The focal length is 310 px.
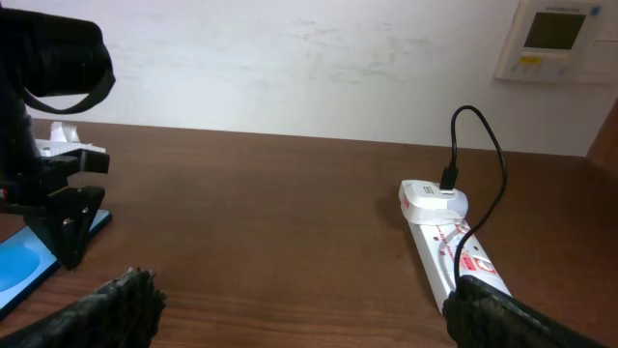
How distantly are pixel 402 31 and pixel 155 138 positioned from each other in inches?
18.86

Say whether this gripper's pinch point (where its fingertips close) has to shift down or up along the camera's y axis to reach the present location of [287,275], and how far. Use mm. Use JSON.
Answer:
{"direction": "down", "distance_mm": 68}

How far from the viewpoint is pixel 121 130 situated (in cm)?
59.7

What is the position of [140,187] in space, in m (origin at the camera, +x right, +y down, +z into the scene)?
(-0.232, 0.019, 0.437)

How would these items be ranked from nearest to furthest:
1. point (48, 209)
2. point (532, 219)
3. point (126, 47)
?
point (48, 209) → point (532, 219) → point (126, 47)

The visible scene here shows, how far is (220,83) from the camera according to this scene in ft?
1.916

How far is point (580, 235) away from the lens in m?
0.403

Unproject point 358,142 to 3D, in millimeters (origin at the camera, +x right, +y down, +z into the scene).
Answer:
(104, -61, 622)

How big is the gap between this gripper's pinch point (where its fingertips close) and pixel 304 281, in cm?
22.9

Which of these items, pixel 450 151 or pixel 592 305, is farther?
pixel 450 151

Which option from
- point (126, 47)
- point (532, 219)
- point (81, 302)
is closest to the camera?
point (81, 302)

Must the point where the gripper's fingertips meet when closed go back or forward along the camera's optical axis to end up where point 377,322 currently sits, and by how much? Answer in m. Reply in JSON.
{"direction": "forward", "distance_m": 0.182}

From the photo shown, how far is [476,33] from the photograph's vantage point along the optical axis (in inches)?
20.98

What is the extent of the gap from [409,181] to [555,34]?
1.316ft

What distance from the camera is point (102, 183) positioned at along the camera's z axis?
438 mm

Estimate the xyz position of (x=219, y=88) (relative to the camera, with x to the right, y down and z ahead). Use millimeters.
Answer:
(-163, -159, 588)

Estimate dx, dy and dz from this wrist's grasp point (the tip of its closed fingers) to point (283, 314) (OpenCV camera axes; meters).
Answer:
(-0.020, 0.091, 0.183)

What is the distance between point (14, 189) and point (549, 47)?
740 millimetres

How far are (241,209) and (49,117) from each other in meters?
0.507

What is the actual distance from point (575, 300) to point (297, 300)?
0.277 metres

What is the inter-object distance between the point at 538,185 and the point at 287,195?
0.420m

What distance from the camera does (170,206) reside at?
404mm

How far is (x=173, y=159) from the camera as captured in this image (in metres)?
0.514

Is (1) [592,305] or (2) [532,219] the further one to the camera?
(2) [532,219]

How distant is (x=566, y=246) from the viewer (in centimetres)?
38.4

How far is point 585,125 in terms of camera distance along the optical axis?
604 millimetres
